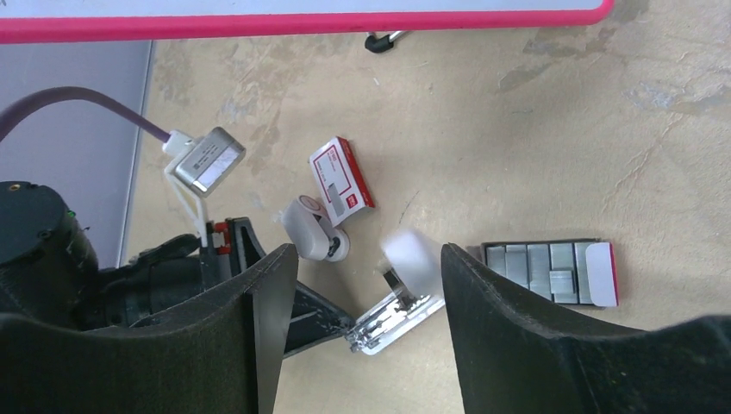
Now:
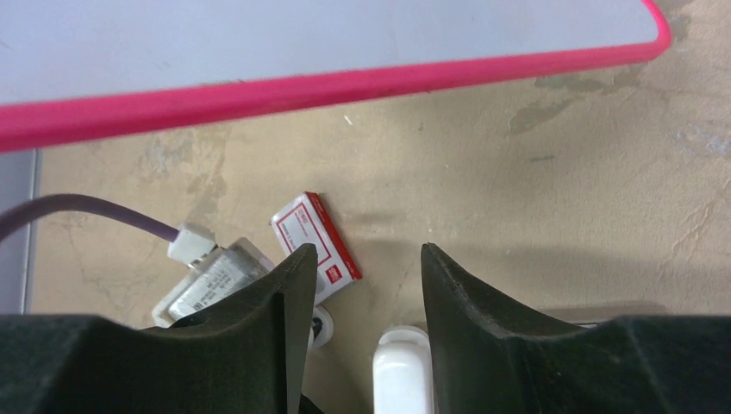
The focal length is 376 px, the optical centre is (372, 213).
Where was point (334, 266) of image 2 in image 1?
[352, 195]
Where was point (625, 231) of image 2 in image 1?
[581, 171]
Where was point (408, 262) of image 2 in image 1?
[410, 195]
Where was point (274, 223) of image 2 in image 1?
[311, 161]
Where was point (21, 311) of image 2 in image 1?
[120, 237]
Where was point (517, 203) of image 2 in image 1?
[499, 148]
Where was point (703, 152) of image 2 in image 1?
[649, 106]
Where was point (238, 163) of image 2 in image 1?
[290, 116]
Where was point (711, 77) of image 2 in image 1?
[663, 44]
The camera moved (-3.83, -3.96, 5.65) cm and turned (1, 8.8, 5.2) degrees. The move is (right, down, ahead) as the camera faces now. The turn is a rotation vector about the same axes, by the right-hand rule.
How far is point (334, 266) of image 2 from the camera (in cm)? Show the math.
In image 1: (352, 195)
Lens distortion: small
Without the rotation = (352, 195) rotated by (-1, -8.8, -5.2) degrees = (292, 206)
Parallax in y = 206 - 266 = -60 px
Pixels from centre = 206 - 213 = -7 px
Depth = (focal length · move down - pixels from centre · move ahead) / parallax = (376 · (-3.96) - (-7) · 5.65) / (-60) = (-1488.96 - (-39.55)) / (-60) = -1449.41 / (-60) = 24.2 cm
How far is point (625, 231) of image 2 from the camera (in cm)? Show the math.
In image 1: (581, 171)
Lens distortion: small
Without the rotation = (581, 171) rotated by (-1, -8.8, -5.2) degrees = (507, 165)
Parallax in x = 507 - 625 = -118 px
Pixels from centre = 507 - 372 = 135 px
Depth = (focal length · move right - pixels from centre · move ahead) / parallax = (376 · (-3.83) - 135 · 5.65) / (-118) = (-1440.08 - 762.75) / (-118) = -2202.83 / (-118) = 18.7 cm
